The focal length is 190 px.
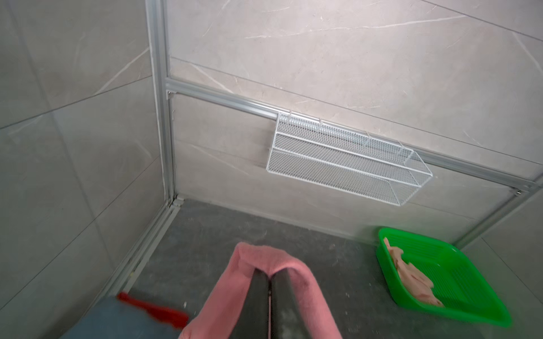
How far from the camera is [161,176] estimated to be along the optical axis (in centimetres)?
70.1

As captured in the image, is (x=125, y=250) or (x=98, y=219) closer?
(x=98, y=219)

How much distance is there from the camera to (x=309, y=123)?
0.569 metres

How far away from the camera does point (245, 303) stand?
2.47 inches

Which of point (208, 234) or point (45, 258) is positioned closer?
point (45, 258)

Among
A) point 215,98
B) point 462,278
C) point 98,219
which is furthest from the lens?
point 462,278

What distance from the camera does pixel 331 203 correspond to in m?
0.752

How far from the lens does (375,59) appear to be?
0.486 m

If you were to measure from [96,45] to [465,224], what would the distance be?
1.247 metres

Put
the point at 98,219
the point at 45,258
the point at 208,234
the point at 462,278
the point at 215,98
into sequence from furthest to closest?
1. the point at 462,278
2. the point at 208,234
3. the point at 215,98
4. the point at 98,219
5. the point at 45,258

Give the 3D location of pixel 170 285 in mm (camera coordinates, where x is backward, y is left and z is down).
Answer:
(-526, 279, 320)

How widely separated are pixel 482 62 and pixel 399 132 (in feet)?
0.741

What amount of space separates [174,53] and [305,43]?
1.191 feet

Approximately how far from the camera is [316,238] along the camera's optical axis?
0.759 metres

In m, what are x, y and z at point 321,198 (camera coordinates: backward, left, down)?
(-0.742, -0.197, 0.132)

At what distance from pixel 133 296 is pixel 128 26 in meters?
0.610

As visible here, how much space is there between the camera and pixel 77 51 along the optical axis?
330 millimetres

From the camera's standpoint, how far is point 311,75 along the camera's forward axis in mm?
524

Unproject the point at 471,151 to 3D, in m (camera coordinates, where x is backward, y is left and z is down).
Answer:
(-0.610, -0.645, -0.030)

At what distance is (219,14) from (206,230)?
61.5cm

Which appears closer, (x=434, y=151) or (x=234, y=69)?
(x=234, y=69)

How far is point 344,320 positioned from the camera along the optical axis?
55.9 centimetres

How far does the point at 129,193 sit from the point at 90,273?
19.2 cm
